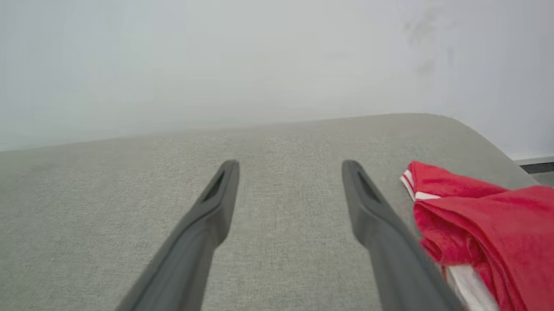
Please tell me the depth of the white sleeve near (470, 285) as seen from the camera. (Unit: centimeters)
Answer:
17.9 cm
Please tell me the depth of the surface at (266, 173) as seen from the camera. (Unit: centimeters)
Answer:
33.2 cm
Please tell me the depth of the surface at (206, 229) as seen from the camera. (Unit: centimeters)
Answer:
7.7 cm
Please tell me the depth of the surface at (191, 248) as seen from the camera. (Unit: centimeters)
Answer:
7.0 cm
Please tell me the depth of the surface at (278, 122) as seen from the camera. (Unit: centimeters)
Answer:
65.3 cm
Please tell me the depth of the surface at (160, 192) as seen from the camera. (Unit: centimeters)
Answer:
32.1 cm
